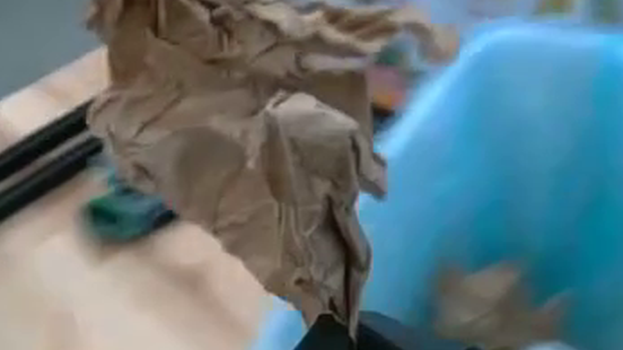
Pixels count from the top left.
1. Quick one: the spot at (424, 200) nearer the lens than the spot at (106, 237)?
yes
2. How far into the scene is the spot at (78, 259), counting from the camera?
around 54.3 centimetres
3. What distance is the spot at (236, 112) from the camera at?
around 13.2 centimetres
